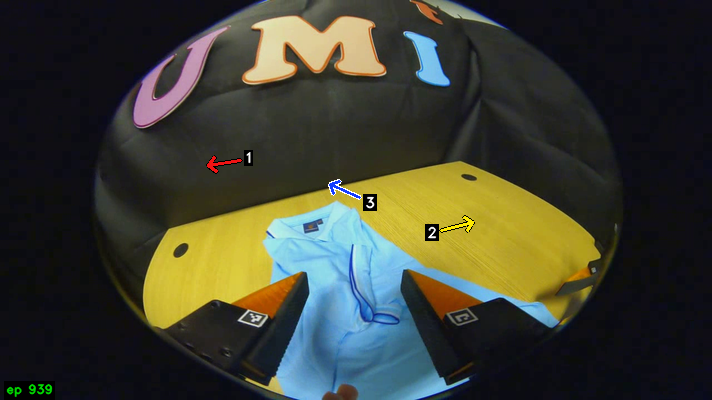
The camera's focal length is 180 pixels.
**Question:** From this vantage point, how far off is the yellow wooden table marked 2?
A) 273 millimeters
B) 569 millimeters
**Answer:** A)

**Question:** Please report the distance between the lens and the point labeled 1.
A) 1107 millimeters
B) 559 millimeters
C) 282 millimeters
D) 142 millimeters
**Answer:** C)

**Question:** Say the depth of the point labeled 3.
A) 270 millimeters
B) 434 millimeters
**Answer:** B)

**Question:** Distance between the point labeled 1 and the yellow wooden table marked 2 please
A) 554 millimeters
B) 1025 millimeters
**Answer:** A)

